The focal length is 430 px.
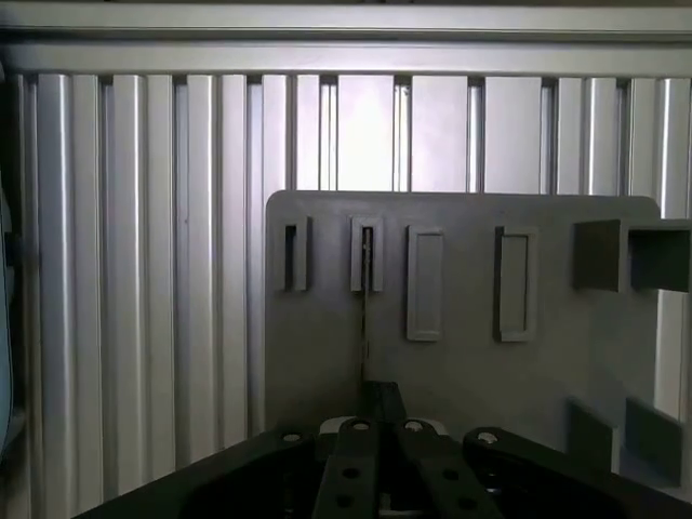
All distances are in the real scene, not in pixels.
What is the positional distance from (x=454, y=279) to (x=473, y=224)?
3.0cm

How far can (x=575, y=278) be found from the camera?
22.0 centimetres

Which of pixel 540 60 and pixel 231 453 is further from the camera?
pixel 540 60

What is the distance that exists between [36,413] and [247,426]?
116mm

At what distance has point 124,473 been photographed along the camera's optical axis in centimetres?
23.2

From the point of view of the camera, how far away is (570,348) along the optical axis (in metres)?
0.22

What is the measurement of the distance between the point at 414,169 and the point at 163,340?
0.538ft

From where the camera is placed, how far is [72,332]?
230 millimetres

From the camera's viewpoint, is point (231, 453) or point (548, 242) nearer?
point (231, 453)

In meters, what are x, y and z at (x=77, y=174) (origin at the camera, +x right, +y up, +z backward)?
(-0.145, 0.049, -0.228)

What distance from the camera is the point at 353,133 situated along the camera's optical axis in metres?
0.23

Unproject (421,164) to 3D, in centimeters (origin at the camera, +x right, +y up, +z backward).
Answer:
(4.1, 5.3, -22.7)

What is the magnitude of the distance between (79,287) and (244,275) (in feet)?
0.30

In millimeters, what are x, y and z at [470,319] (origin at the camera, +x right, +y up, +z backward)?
(66, -29, -222)

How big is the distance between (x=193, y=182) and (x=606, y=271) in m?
0.21

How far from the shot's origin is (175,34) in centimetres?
22.8

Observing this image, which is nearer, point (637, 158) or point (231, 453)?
point (231, 453)

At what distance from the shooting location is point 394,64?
8.92 inches

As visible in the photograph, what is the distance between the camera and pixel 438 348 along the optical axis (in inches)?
8.77

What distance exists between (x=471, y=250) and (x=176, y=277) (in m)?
0.16

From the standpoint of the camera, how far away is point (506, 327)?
215 millimetres
